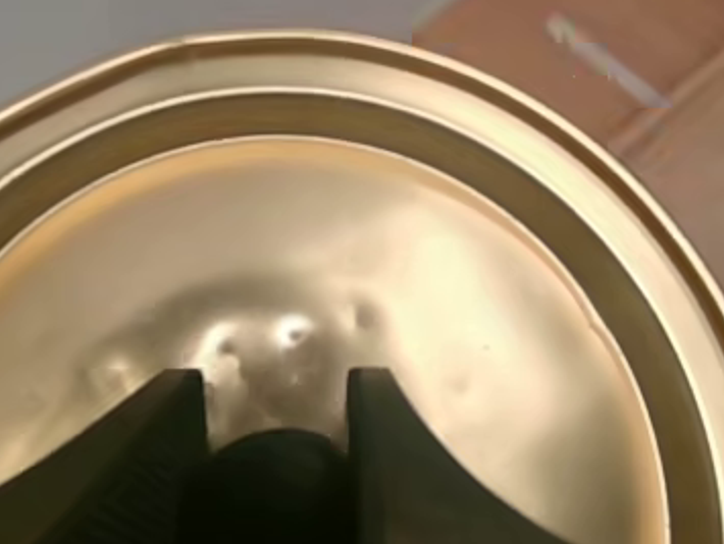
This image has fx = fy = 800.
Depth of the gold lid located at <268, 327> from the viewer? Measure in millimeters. Approx. 143 millimeters
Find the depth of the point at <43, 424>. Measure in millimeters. Approx. 139 millimeters
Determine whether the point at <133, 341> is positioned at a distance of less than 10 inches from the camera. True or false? True
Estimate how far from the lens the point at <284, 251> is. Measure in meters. Approx. 0.145 meters
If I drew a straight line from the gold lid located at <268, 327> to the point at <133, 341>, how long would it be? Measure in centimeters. Approx. 2.4 centimeters
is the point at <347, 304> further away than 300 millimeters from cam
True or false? False
